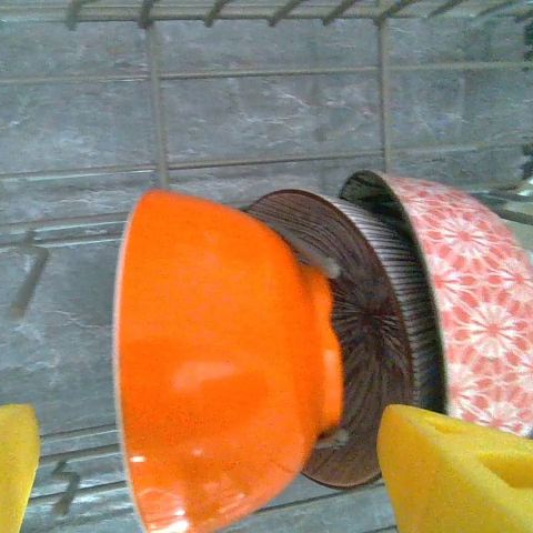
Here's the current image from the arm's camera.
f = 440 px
How far above or below the gripper's pointing line is the bright orange bowl located at [215, 355] in the wrist camera image (mm)? No need to be exact. Say it as you would aloud.
Answer: seven millimetres up
Robot self-check: advance 15 millimetres in gripper direction; still short of the pink patterned bowl located at [482, 312]?
Answer: yes
How far does the pink patterned bowl located at [482, 312] sit to either side of the jaws (mm)? No need to be exact. Say it as you would aloud.
Answer: seventy-one millimetres to the right
Along the approach axis, how far is the bright orange bowl located at [215, 355] ahead of the jaws (mm)? No need to be exact. Say it as you would aloud.
Answer: sixteen millimetres
